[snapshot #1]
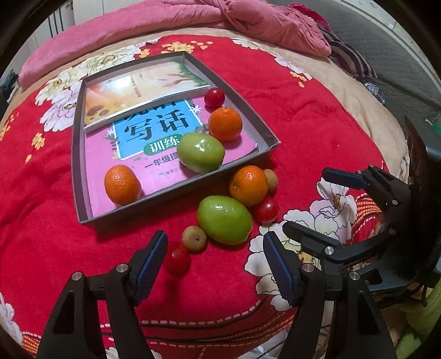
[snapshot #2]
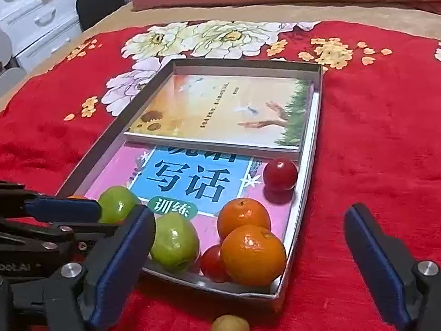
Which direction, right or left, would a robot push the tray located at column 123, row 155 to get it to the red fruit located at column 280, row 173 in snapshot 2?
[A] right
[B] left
[A]
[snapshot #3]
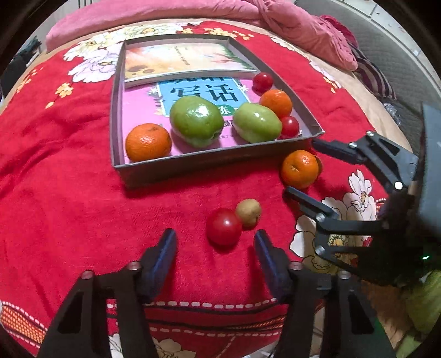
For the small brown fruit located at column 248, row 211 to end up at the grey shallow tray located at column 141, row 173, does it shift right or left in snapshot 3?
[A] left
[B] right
[A]
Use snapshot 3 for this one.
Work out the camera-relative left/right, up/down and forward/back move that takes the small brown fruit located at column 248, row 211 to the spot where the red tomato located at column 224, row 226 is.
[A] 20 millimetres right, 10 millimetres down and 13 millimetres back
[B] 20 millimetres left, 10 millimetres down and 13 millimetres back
[B]
